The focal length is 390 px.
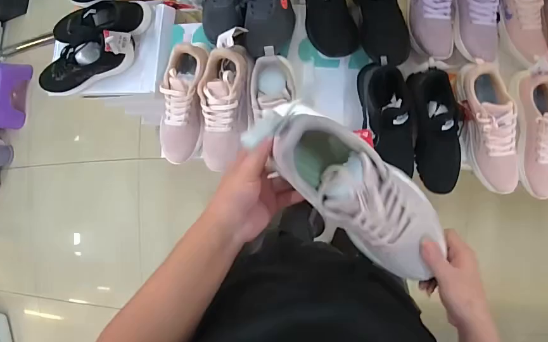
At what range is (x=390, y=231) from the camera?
0.364 m

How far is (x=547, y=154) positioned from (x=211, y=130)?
2.182 feet

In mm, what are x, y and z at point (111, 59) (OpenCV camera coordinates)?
(-357, -264, 791)

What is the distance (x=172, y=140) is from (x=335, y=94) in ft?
1.114

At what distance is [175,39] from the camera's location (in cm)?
80.8

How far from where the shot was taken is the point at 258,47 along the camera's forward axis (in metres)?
0.783

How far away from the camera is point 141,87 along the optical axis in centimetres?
85.6

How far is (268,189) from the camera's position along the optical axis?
43.0 cm

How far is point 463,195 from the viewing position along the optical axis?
1.282 m

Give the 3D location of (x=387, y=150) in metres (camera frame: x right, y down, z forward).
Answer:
(0.201, -0.042, 0.680)

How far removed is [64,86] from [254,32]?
1.558ft

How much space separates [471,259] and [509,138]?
38.6cm

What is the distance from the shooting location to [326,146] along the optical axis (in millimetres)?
393

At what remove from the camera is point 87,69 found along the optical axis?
0.809 metres

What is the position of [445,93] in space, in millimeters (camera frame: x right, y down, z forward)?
(314, -160, 673)

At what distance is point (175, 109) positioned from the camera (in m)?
0.739
